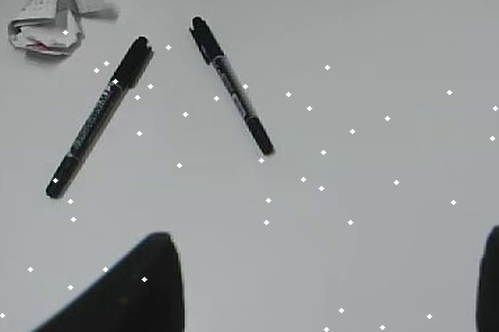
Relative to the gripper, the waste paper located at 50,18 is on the left.
